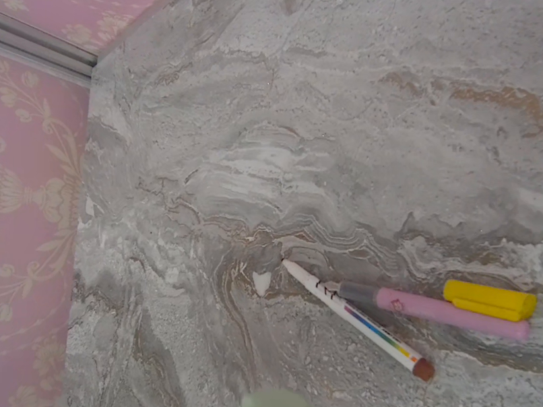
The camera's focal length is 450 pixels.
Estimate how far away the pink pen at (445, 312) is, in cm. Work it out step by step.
Real span ≈ 10.8 cm
Opposite edges: (339, 287), (529, 332)
Apparent span = √((529 - 339)² + (332 - 287)²) = 195 px
Depth = focal length · real span / apparent span = 450 · 10.8 / 195 = 24.9 cm
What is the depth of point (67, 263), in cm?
69.0
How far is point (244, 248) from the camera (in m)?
0.377
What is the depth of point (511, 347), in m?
0.224
